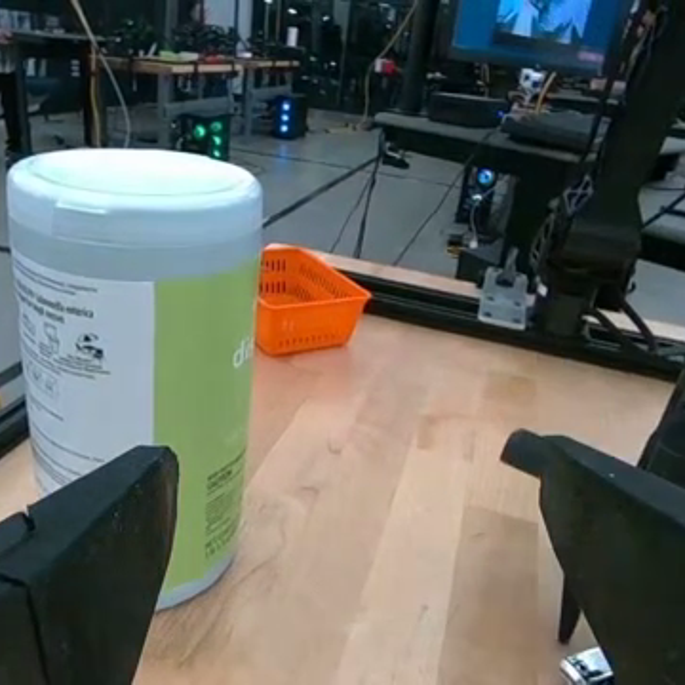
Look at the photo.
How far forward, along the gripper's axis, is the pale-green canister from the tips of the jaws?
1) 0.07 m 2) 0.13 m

2

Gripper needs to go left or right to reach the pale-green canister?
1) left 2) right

1

